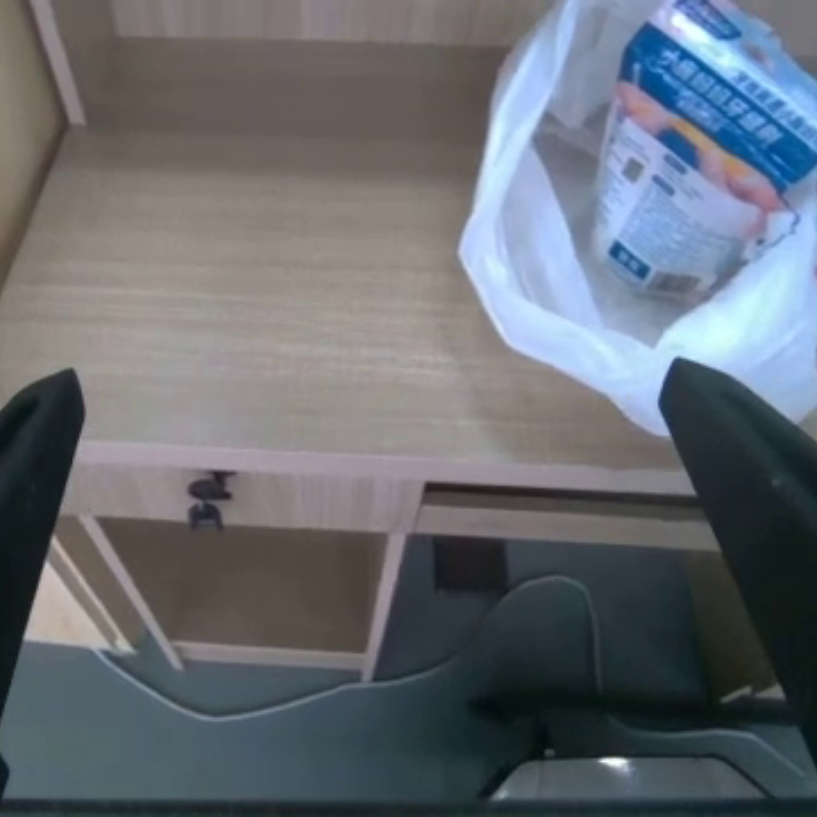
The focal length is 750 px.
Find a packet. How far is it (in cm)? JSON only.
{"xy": [725, 123], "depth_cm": 45.0}
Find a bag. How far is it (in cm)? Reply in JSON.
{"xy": [711, 337], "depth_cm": 41.0}
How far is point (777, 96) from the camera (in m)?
0.435
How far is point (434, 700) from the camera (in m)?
1.080
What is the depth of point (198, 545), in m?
1.063
